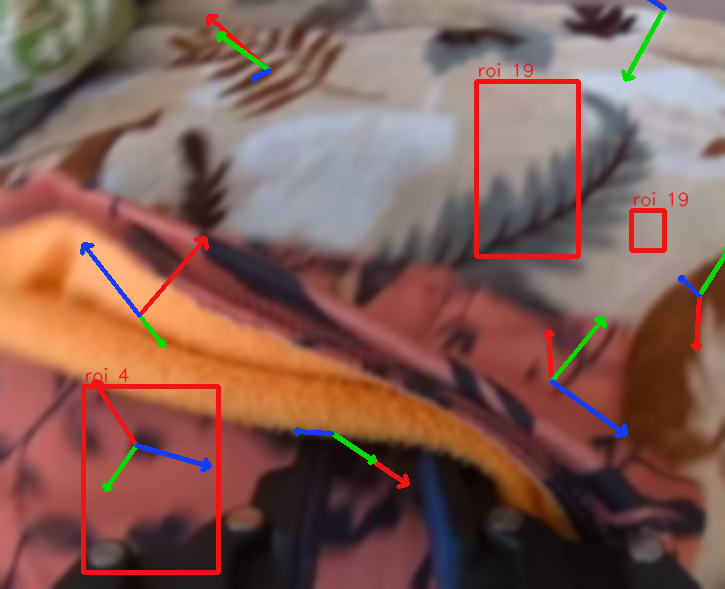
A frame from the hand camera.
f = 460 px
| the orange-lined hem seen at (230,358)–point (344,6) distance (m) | 0.247 |
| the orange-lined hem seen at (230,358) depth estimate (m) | 0.101 |
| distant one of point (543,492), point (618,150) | point (618,150) |
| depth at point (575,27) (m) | 0.220 |
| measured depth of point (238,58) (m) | 0.232 |
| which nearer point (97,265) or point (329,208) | point (97,265) |
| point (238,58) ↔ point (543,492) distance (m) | 0.254 |
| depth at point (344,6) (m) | 0.250 |
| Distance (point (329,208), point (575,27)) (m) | 0.193 |
